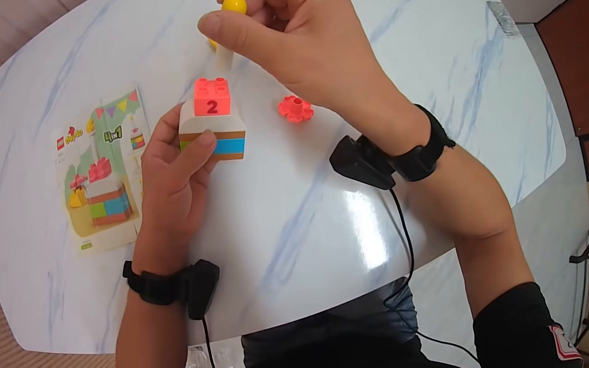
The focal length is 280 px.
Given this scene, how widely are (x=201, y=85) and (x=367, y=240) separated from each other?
0.253 m

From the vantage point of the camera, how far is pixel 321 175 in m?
0.324

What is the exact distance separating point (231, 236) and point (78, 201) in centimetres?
22.5

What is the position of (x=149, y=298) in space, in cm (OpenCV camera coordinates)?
(-14.9, 12.4, 24.3)

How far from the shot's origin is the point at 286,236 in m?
0.316

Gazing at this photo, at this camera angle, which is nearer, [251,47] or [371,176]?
[251,47]

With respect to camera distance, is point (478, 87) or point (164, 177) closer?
point (164, 177)

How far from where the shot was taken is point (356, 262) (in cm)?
32.1

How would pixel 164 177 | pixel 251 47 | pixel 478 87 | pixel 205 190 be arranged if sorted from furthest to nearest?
pixel 478 87
pixel 205 190
pixel 164 177
pixel 251 47

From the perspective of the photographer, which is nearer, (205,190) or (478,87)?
(205,190)

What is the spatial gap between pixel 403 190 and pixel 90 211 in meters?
0.408

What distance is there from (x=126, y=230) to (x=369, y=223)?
0.997 ft

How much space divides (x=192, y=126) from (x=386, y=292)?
392mm

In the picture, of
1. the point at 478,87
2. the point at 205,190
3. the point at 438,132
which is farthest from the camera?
the point at 478,87

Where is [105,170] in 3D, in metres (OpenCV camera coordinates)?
(-0.246, -0.013, 0.301)

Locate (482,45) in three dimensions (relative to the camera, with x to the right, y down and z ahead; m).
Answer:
(0.329, -0.226, 0.348)

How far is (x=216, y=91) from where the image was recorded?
221 millimetres

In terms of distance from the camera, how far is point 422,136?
185 mm

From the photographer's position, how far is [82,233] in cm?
29.7

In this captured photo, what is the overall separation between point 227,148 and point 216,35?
13.3 centimetres

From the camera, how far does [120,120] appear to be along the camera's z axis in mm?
307

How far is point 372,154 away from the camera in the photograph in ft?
0.762

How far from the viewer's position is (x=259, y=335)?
412 millimetres
